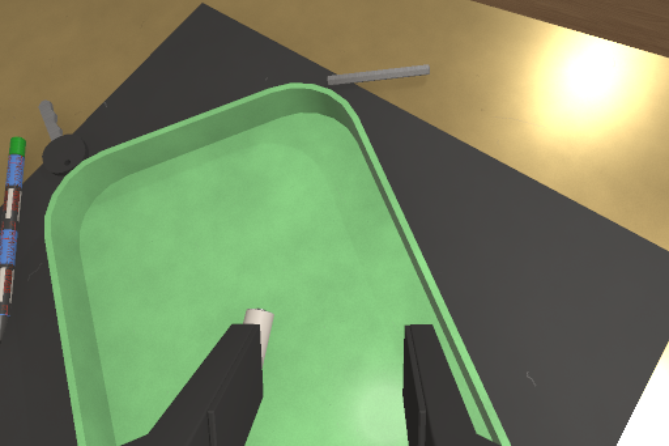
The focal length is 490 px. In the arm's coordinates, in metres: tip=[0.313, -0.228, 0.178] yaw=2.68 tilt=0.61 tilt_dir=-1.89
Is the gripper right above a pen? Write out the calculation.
Pen: pixel (8, 238)
Going straight down, the gripper lands at: (368, 388)
Gap right in the picture ~ -0.206 m
Gap up in the picture ~ 0.083 m
Picture right, in the arm's axes = (cos(yaw), sin(yaw)) = (cos(2.68), sin(2.68)) = (-0.895, 0.445)
Picture up, in the arm's axes = (-sin(yaw), cos(yaw)) = (-0.445, -0.895)
Move = gap right * picture right + gap up * picture up = -0.206 * (-0.895, 0.445) + 0.083 * (-0.445, -0.895) = (0.147, -0.166) m
Target = tip + move = (0.313, -0.228) + (0.147, -0.166) = (0.460, -0.394) m
Distance to move = sqrt(0.147**2 + (-0.166)**2) = 0.222 m
Lined up (within 0.02 m)? 0.222 >= 0.02, so no
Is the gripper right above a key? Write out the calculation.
Key: pixel (60, 144)
Going straight down, the gripper lands at: (368, 388)
Gap right in the picture ~ -0.193 m
Gap up in the picture ~ 0.146 m
Picture right, in the arm's axes = (cos(yaw), sin(yaw)) = (cos(2.68), sin(2.68)) = (-0.895, 0.445)
Picture up, in the arm's axes = (-sin(yaw), cos(yaw)) = (-0.445, -0.895)
Move = gap right * picture right + gap up * picture up = -0.193 * (-0.895, 0.445) + 0.146 * (-0.445, -0.895) = (0.108, -0.217) m
Target = tip + move = (0.313, -0.228) + (0.108, -0.217) = (0.421, -0.445) m
Distance to move = sqrt(0.108**2 + (-0.217)**2) = 0.242 m
Lined up (within 0.02 m)? 0.242 >= 0.02, so no
